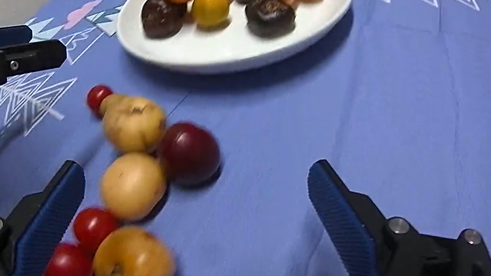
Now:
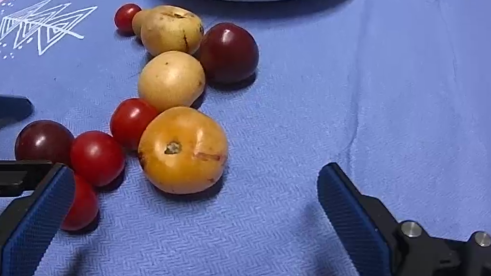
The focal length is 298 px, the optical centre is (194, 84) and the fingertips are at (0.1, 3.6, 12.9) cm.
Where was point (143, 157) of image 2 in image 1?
[96, 272]
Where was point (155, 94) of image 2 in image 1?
[112, 205]
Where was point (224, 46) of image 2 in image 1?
[180, 152]
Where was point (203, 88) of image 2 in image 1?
[164, 191]
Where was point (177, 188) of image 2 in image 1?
out of view
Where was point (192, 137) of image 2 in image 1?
[132, 264]
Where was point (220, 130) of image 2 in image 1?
[160, 253]
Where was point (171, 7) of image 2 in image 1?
[132, 99]
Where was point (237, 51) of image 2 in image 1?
[195, 155]
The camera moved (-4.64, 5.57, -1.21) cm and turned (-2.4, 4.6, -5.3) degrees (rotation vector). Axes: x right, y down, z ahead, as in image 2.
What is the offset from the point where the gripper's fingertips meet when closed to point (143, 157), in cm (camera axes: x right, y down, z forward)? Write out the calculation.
Same point in image 1: (96, 272)
Lens distortion: too large to triangulate
Depth by eye ≈ 14.1 cm
Right of the camera ≈ -2.5 cm
Down from the camera ≈ 3.6 cm
Offset = (right, down, depth) − fingertips = (-2.5, 3.6, 14.1) − (0.1, 3.6, 12.9) = (-2.6, 0.0, 1.2) cm
If I closed now, would that point be between the fingertips? maybe
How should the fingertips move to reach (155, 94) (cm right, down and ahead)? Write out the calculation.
Same point in image 1: (112, 205)
Lens distortion: too large to triangulate
Depth by eye ≈ 17.8 cm
Right of the camera = (x − centre x) × depth / focal length = (155 − 194) × 17.8 / 298 = -2.3 cm
Down from the camera = (y − centre y) × depth / focal length = (94 − 84) × 17.8 / 298 = 0.6 cm
Offset = (right, down, depth) − fingertips = (-2.3, 0.6, 17.8) − (0.1, 3.6, 12.9) = (-2.4, -3.0, 4.9) cm
If I closed now, would that point be between the fingertips? no
